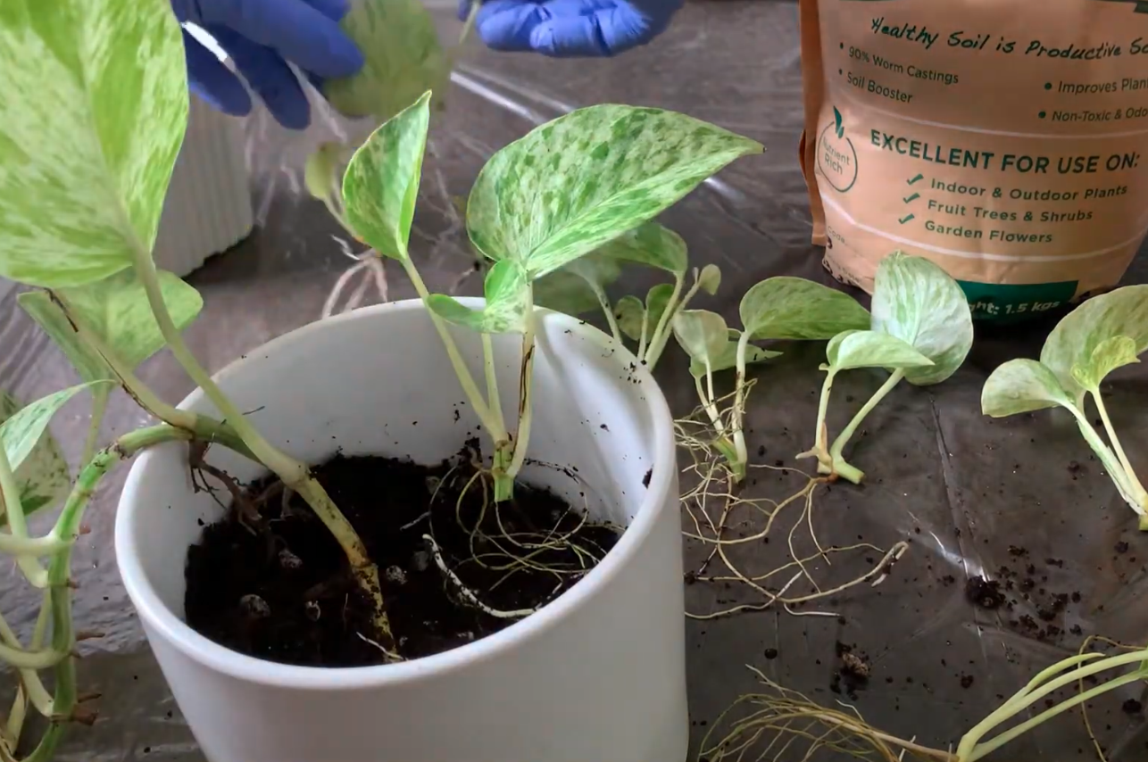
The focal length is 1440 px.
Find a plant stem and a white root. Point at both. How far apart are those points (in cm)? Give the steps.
Plant stem: pixel (266, 451), depth ≈ 34.5 cm
White root: pixel (468, 590), depth ≈ 38.5 cm
Difference in the image plane ≈ 6.0 cm
Depth difference = 38.5 - 34.5 = 4.0 cm
Straight-line distance = √(difference in the image plane² + depth difference²) = √(6.0² + 4.0²) = 7.2 cm
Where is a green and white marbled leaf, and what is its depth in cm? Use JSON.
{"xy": [590, 180], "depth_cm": 35.1}
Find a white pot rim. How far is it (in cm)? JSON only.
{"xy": [422, 665], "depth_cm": 30.8}
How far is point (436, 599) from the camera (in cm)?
39.3
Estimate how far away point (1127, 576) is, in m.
0.517
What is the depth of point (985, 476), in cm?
56.8
